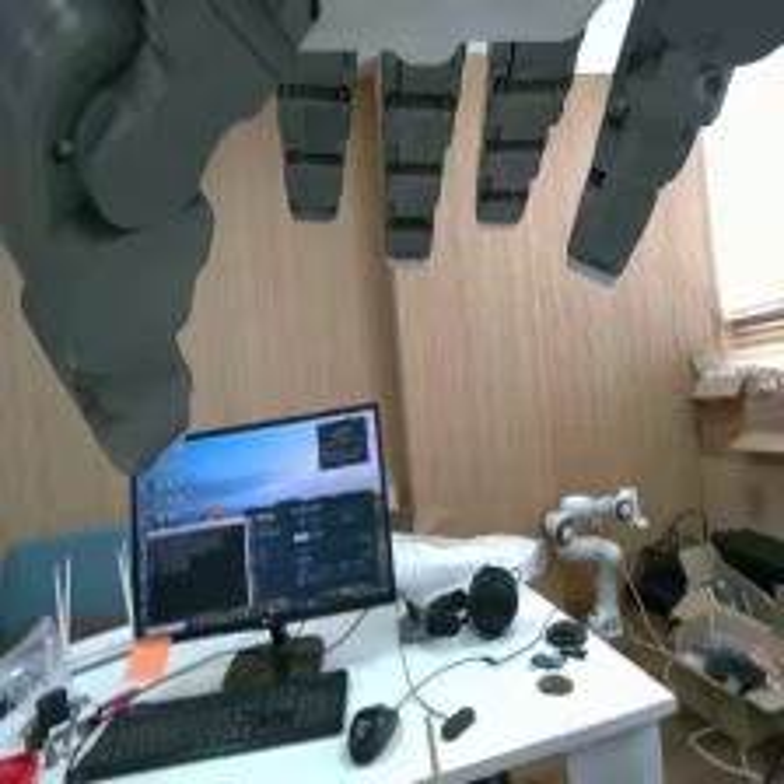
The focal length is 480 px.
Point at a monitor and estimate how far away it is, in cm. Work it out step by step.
Pixel: (267, 523)
Edge pixels: (135, 541), (385, 507)
Size in the image = √((385 - 135)² + (541 - 507)²) = 252 px
True size ≈ 52.8 cm
Distance from the camera = focal length · true size / size in the image = 480 · 52.8 / 252 = 100.6 cm
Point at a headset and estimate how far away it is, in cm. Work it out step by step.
Pixel: (488, 607)
Edge pixels: (425, 632), (517, 590)
Size in the image = √((517 - 425)² + (632 - 590)²) = 101 px
True size ≈ 20.6 cm
Distance from the camera = focal length · true size / size in the image = 480 · 20.6 / 101 = 97.9 cm
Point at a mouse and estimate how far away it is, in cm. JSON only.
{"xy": [372, 729], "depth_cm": 72.6}
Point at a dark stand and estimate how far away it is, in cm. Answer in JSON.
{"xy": [285, 656], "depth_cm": 101.1}
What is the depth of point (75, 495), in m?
2.511
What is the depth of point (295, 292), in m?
2.795
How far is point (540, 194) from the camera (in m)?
2.937
